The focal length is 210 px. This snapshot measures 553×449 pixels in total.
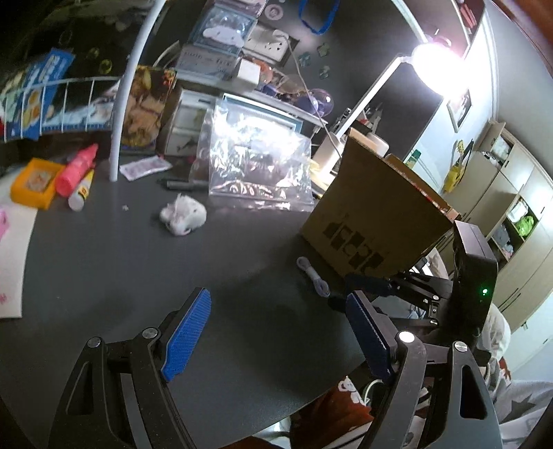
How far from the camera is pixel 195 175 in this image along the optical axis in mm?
302

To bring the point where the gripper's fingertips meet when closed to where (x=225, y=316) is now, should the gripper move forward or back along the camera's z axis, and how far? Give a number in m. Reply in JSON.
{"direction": "forward", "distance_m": 0.050}

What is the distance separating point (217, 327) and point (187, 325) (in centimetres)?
9.6

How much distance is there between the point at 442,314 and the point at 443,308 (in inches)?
0.42

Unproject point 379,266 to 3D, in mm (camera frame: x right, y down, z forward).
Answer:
(135, 40, 252)

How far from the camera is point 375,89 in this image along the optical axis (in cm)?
40.7

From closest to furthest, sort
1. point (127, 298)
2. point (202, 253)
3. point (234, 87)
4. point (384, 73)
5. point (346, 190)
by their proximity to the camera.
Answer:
point (127, 298), point (202, 253), point (346, 190), point (234, 87), point (384, 73)

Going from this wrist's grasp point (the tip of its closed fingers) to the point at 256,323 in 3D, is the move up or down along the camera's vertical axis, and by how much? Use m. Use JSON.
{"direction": "down", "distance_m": 0.049}

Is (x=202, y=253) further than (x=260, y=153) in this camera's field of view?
No

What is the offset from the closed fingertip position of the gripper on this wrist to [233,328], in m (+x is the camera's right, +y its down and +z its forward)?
(-0.038, 0.048, 0.044)

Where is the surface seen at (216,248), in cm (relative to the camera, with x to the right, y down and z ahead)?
(-6.6, 1.5, 23.5)

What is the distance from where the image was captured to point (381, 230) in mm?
238

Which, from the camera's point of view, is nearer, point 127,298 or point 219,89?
point 127,298

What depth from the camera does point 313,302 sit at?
241 millimetres

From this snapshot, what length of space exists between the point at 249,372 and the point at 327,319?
11.6 cm

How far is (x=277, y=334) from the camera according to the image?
0.621 feet

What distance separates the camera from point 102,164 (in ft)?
0.77

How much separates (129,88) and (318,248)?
33.7 cm

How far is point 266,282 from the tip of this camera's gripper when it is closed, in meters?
0.10

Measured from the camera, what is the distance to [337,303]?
198 millimetres

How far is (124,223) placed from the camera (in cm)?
19.3

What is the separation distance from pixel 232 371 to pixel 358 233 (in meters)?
0.22

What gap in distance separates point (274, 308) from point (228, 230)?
4.53 inches

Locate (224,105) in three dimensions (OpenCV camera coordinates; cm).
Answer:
(-8.1, -20.7, 28.8)

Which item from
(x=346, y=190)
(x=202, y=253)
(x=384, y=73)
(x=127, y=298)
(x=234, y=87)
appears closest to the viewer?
(x=127, y=298)

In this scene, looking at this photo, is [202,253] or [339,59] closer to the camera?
[202,253]

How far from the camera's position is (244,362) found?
156mm
